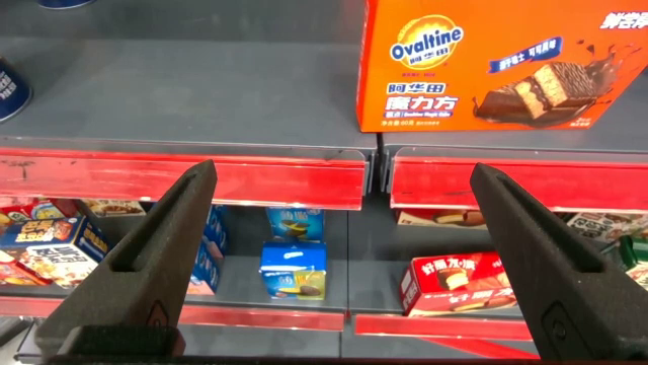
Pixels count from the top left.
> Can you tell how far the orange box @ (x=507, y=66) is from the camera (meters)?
0.203 meters
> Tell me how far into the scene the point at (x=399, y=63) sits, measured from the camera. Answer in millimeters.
202 millimeters
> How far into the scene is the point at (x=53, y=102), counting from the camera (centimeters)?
28.1 centimeters
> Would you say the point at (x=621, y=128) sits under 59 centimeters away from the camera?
Yes
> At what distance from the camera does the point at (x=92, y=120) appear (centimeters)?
26.7 centimeters
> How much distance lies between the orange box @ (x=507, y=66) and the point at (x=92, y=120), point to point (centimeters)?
30.9 centimeters
